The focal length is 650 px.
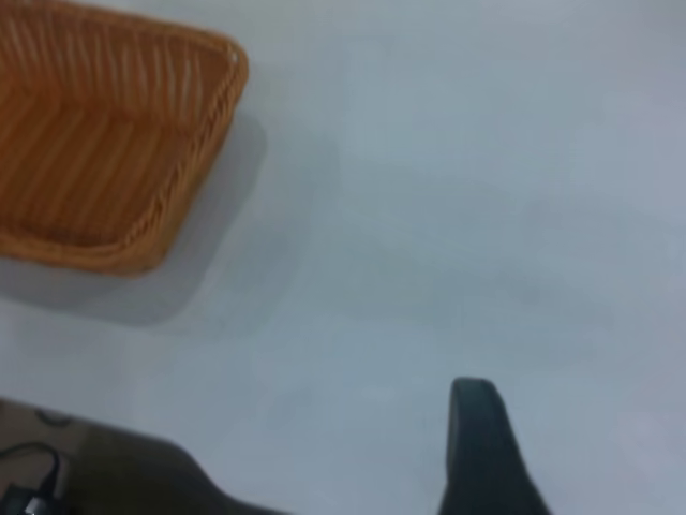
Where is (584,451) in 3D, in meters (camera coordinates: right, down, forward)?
(0.152, 0.116, 0.406)

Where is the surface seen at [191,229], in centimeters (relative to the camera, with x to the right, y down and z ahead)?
(-10.7, -2.5, 48.0)

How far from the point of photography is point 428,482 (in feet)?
1.30

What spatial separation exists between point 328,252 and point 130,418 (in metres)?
0.17

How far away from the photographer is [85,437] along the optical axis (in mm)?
1137

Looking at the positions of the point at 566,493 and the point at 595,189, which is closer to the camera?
the point at 566,493

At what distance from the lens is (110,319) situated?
1.466 feet

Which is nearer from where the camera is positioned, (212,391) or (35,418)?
(212,391)

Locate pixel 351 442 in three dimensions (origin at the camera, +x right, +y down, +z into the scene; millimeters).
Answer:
(9, 112, 407)

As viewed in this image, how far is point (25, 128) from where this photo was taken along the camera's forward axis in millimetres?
514

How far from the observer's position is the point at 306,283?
459 millimetres

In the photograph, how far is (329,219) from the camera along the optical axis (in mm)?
485

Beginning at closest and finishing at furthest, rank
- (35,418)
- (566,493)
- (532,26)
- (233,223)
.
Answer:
(566,493), (233,223), (532,26), (35,418)

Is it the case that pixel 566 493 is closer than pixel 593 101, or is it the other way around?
pixel 566 493

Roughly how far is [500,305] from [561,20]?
28.7cm

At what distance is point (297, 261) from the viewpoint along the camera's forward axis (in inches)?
18.42

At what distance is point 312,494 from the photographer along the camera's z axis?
1.290ft

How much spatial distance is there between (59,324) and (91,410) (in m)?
0.07

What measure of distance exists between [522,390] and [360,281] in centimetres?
12.9

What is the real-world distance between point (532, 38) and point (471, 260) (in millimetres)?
230

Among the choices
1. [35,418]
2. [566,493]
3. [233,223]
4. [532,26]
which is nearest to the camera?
[566,493]

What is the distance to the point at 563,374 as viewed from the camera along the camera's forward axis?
1.405 ft

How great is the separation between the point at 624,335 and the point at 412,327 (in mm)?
142
